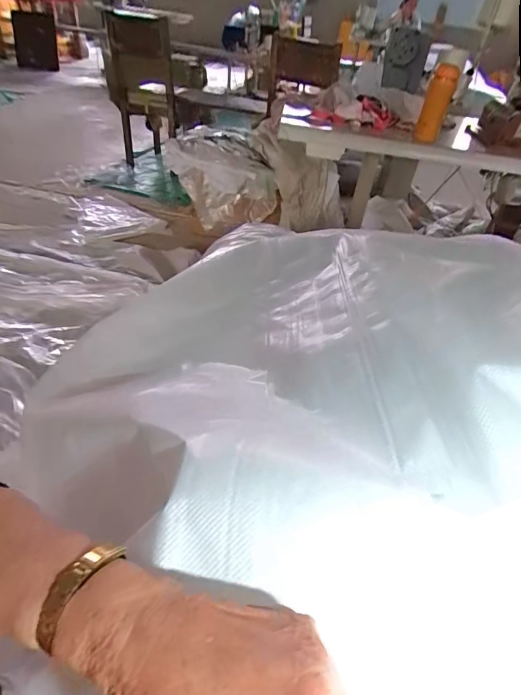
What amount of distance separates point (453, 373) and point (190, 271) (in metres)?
0.445

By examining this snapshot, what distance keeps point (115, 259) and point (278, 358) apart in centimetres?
155.2

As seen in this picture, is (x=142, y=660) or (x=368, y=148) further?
(x=368, y=148)

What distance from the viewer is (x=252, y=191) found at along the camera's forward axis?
1.745 metres

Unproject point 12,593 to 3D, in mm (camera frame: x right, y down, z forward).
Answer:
(-120, 119, 194)

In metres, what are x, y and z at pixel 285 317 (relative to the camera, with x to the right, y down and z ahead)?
(0.032, -0.038, 0.515)

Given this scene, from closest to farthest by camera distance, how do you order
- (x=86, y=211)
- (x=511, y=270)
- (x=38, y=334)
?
(x=511, y=270) → (x=38, y=334) → (x=86, y=211)

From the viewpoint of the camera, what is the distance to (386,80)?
5.405ft

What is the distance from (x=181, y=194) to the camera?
7.590 feet

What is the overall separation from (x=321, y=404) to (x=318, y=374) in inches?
1.73

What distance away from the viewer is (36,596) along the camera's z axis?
0.191m

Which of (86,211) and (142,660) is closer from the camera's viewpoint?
(142,660)

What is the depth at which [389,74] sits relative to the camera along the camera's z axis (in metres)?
1.640

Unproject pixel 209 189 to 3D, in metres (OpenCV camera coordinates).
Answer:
(-0.225, -0.694, 1.774)

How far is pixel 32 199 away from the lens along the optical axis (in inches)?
83.89

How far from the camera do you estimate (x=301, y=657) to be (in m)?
0.169

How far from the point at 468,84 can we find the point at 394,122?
2.022ft

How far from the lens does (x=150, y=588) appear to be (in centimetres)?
19.3

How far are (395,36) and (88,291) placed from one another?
152.7 centimetres

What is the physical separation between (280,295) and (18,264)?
145.8cm

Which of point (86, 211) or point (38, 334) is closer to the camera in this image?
point (38, 334)

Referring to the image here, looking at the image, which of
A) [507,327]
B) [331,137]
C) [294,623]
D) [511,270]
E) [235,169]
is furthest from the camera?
[235,169]

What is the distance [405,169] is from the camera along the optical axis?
166.8 cm
